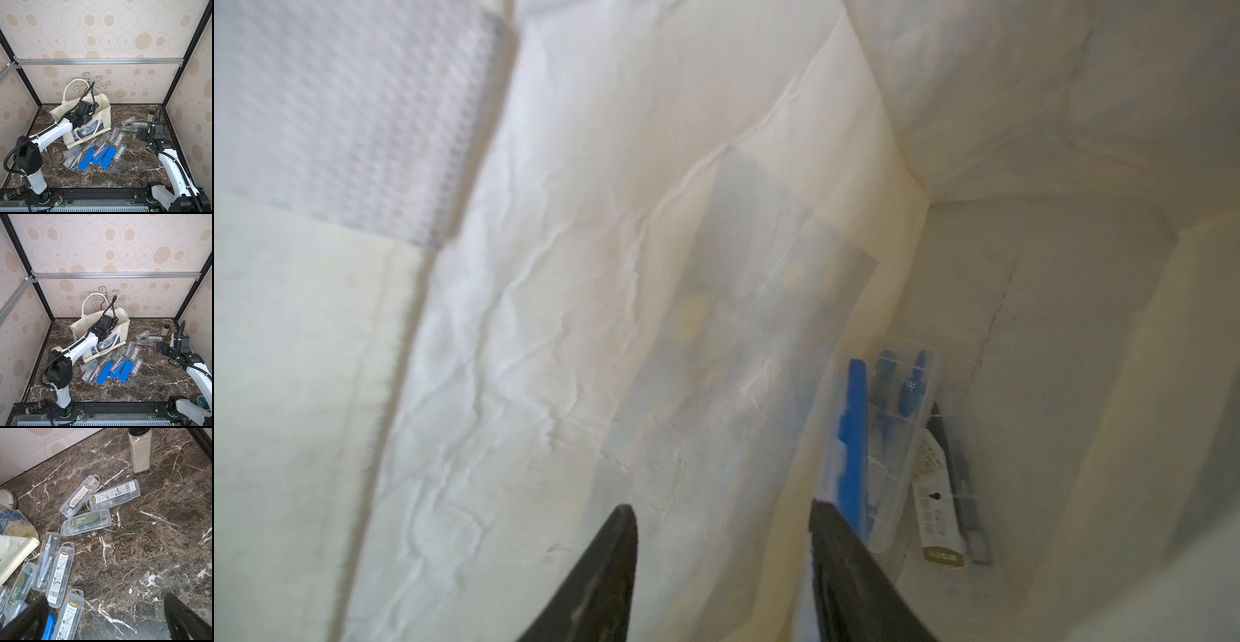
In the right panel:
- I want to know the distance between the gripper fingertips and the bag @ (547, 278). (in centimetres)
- Approximately 7.2 centimetres.
